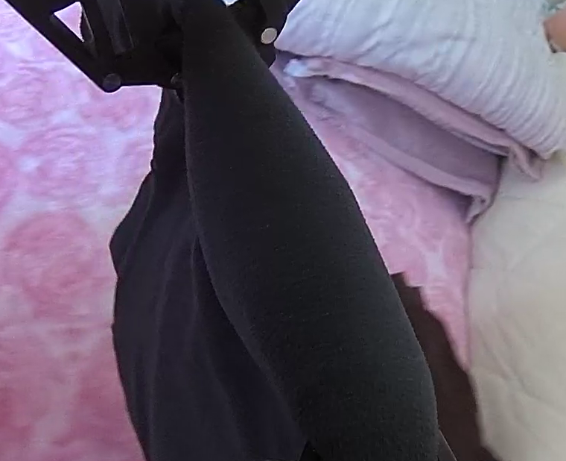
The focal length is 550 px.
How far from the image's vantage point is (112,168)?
26.16 inches

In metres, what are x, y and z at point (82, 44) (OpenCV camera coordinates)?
(-0.070, -0.065, 0.177)

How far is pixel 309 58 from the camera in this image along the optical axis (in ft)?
3.221

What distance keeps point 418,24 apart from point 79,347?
0.754 m

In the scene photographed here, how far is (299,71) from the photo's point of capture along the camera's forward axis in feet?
3.272

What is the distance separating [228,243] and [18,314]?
17.85 inches

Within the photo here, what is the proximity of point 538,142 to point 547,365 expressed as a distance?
1.594ft

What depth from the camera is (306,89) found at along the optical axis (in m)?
1.013

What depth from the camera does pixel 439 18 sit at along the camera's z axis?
92.4cm

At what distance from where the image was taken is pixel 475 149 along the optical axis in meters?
1.085

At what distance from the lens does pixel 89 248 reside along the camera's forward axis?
1.910 feet

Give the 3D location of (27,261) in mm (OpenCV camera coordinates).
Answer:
(-262, 24, 530)

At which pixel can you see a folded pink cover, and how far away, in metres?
(416, 142), 1.059 metres

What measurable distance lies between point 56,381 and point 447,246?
0.707m

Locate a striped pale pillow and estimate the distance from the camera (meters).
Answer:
[439,39], 0.918 meters

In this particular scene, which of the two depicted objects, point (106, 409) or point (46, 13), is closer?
point (46, 13)

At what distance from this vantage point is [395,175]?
99.8 cm

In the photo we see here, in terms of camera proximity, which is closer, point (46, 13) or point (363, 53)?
point (46, 13)

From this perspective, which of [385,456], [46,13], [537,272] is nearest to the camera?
[385,456]
